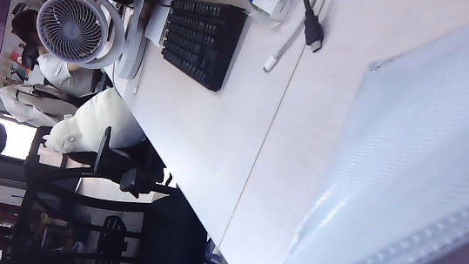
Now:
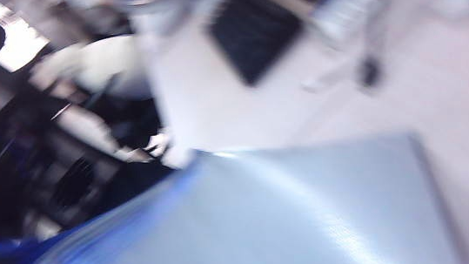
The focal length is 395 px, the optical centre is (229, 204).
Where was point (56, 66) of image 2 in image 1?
[57, 141]
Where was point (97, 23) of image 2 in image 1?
[77, 89]
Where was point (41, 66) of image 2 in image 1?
[45, 145]
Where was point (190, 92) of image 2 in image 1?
[171, 117]
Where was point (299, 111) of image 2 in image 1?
[268, 94]
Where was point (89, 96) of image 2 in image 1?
[94, 156]
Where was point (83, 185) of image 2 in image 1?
[120, 238]
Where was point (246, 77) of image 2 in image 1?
[213, 83]
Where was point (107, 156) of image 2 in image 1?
[132, 204]
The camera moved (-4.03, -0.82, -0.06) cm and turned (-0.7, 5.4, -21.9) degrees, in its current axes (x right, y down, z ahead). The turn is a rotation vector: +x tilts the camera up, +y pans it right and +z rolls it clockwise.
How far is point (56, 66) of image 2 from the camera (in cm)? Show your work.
In image 1: (57, 141)
Lens distortion: small
Corrected for the turn = (57, 141) rotated by (0.7, -5.4, 21.9) degrees = (50, 64)
Disparity in x = 50 - 56 = -6 px, too small to triangulate
Depth by eye ≈ 197.5 cm
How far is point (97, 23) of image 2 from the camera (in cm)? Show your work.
In image 1: (77, 89)
Lens distortion: small
Corrected for the turn = (77, 89) rotated by (0.7, -5.4, 21.9) degrees = (91, 22)
Disparity in x = 91 - 97 = -6 px, too small to triangulate
Depth by eye ≈ 251.6 cm
